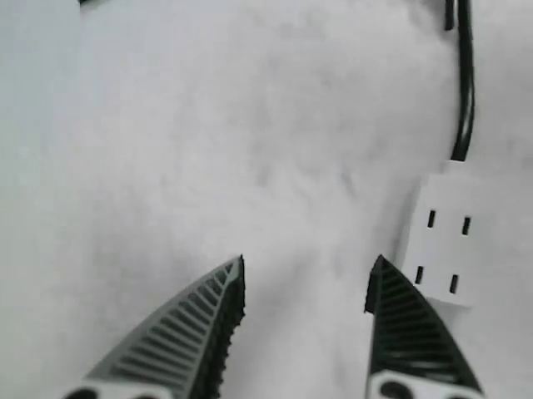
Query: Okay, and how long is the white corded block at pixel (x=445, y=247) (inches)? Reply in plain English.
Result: 2.0 inches, roughly.
